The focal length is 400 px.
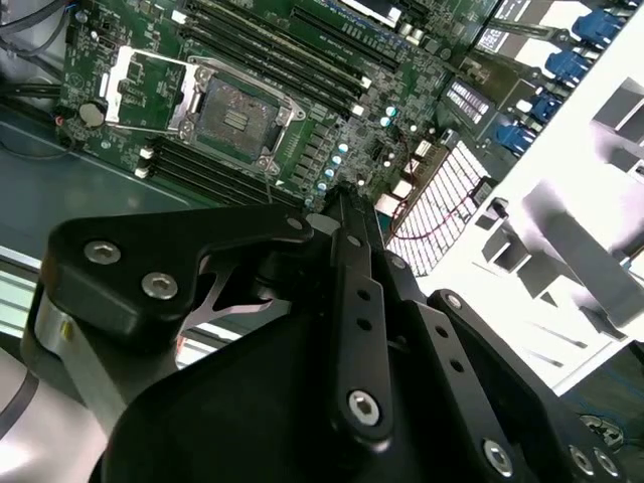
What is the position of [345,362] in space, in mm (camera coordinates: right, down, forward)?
(4, 22, 72)

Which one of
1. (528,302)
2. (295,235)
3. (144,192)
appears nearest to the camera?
(295,235)

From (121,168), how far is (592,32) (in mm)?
369

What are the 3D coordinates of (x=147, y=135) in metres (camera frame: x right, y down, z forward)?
(-0.154, -0.091, 0.351)

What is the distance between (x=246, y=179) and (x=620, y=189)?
354 mm

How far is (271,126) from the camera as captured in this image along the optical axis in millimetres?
341

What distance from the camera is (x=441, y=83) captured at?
31.9cm

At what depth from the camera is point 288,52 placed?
0.310m

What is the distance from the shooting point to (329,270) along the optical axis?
0.106m

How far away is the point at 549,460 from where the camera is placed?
0.080m

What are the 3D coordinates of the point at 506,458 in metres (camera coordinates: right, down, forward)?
(0.031, 0.037, 0.066)

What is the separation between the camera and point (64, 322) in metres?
0.074

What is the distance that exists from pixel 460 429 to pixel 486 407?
0.45 inches

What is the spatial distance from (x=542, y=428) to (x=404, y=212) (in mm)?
272

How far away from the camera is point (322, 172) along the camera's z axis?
36.3 centimetres

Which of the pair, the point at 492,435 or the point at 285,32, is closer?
the point at 492,435

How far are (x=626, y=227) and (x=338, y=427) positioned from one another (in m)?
0.455

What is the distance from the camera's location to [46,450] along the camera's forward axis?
0.385 meters

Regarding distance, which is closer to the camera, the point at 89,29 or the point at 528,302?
the point at 89,29

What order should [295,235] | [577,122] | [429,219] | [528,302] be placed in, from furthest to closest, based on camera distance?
1. [528,302]
2. [429,219]
3. [577,122]
4. [295,235]

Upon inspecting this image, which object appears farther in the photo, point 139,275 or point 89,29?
point 89,29

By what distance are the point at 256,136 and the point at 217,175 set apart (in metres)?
0.054

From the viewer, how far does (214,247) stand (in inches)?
3.65
